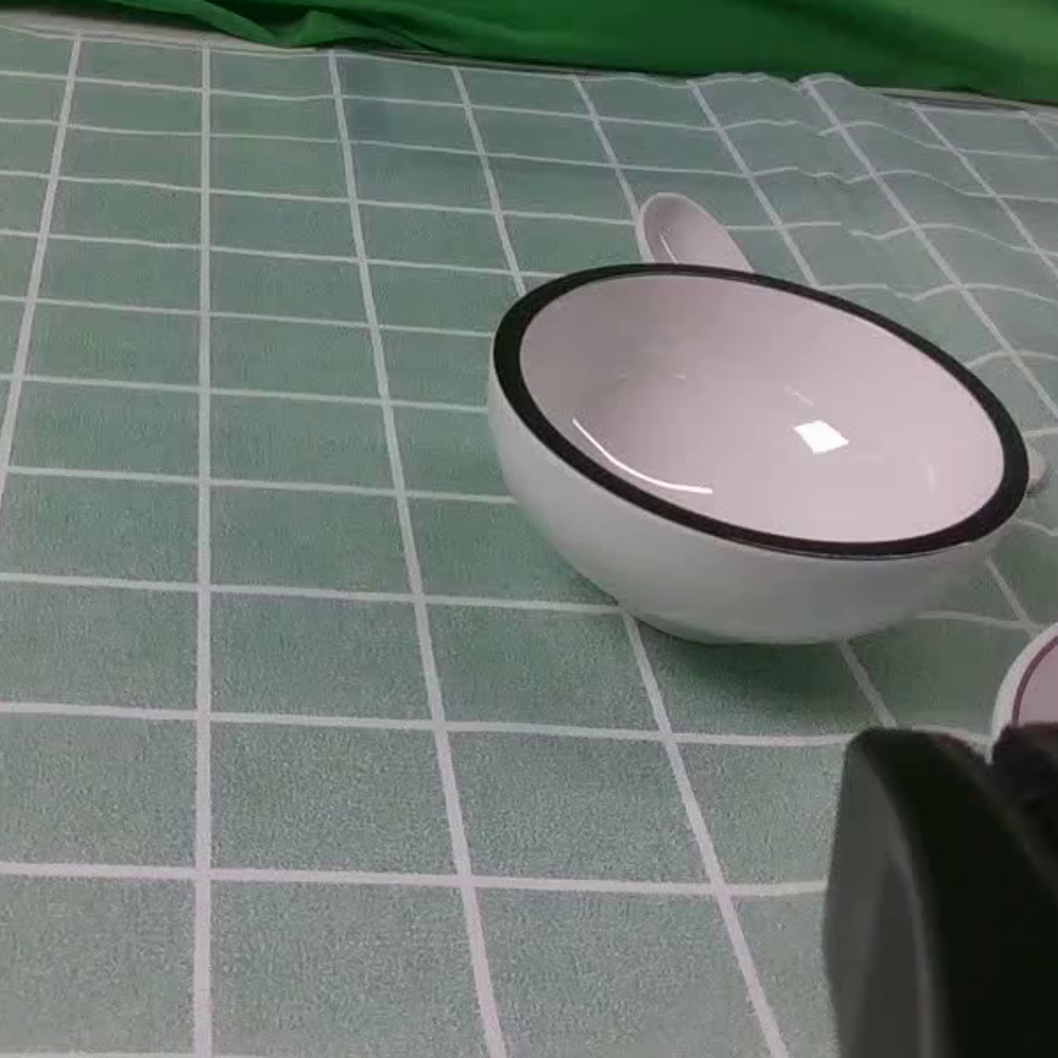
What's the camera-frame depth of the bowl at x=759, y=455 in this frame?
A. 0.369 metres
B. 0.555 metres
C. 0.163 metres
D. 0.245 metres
A
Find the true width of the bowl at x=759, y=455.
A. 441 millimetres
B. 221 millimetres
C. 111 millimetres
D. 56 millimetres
C
